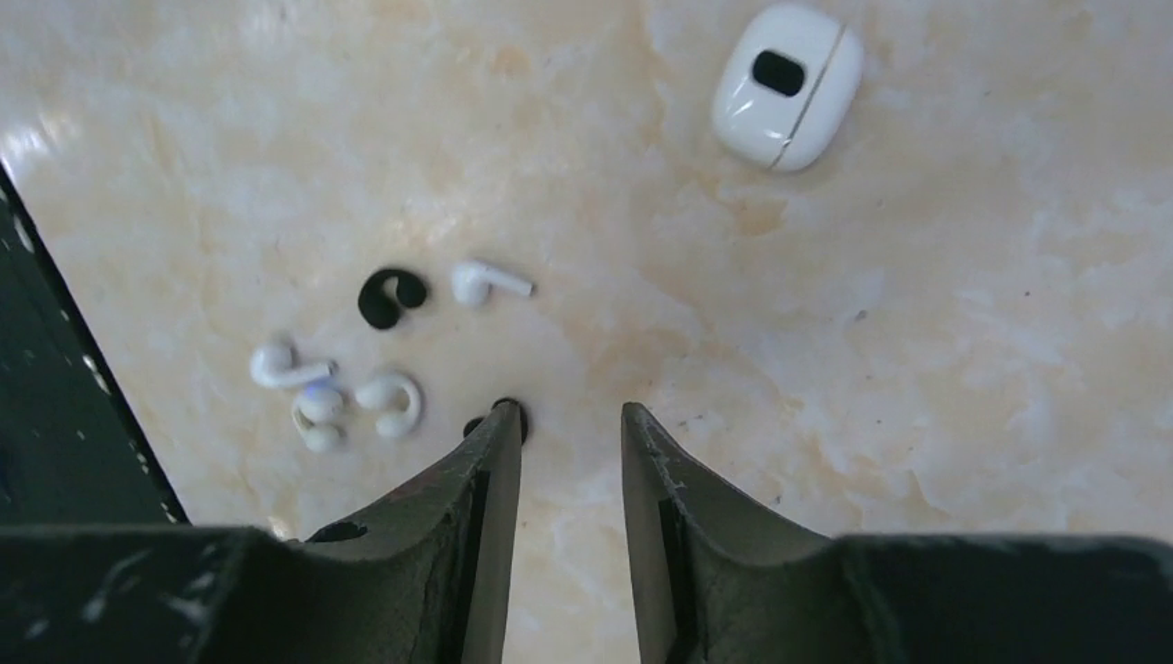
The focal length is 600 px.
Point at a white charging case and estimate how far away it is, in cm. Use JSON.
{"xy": [787, 86], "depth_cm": 20.3}
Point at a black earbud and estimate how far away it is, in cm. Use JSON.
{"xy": [381, 311], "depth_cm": 23.5}
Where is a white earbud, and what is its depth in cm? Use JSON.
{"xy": [475, 275], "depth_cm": 23.1}
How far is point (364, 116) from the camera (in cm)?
23.4
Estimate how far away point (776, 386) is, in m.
0.245
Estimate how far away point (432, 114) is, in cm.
23.3
